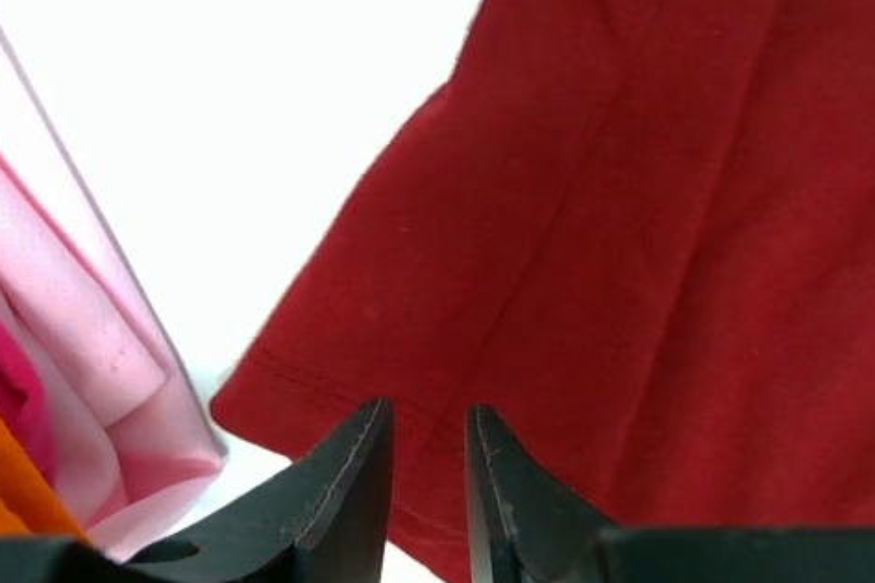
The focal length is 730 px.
Question: Imagine someone sliding the pink cloth located at (119, 385) over to the red cloth located at (711, 219). Right or left, in the image?
Answer: right

Question: Considering only the image's vertical axis, to reach the pink cloth located at (119, 385), which way does the red cloth located at (711, 219) need to move?
Answer: down

